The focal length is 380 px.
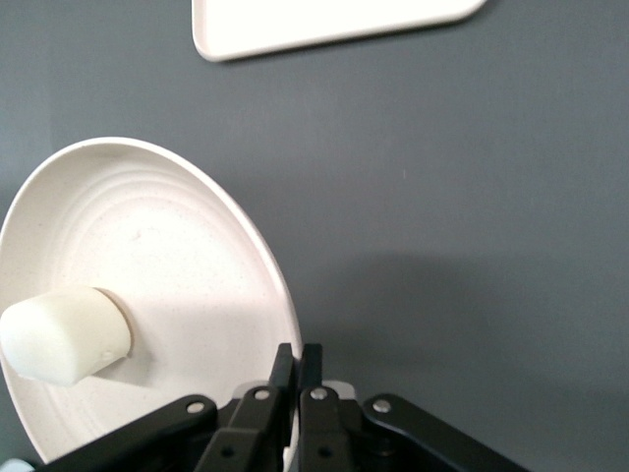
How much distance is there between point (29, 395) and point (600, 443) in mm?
409

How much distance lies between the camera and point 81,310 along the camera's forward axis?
182 millimetres

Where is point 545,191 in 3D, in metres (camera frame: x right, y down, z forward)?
(0.185, -0.037, 0.305)

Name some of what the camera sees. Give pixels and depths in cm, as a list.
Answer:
- cream-white bun [64, 335]: 17.3 cm
- round cream plate [188, 266]: 18.0 cm

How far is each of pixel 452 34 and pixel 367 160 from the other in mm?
127

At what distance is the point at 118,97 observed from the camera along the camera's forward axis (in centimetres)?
46.3

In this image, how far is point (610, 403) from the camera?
0.299m

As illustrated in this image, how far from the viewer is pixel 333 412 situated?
11.0 cm

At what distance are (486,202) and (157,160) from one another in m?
0.263

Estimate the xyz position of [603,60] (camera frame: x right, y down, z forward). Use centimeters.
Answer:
(21.7, -13.4, 28.6)

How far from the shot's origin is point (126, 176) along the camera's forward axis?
0.186m

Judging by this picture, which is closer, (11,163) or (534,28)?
(534,28)

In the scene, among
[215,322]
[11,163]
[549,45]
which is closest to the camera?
[215,322]

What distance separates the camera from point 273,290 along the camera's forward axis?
16.0cm

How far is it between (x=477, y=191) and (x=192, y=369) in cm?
26.3

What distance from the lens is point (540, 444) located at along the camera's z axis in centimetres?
31.9

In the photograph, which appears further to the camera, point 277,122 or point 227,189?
point 227,189

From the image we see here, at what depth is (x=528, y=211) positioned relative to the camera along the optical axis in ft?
1.020
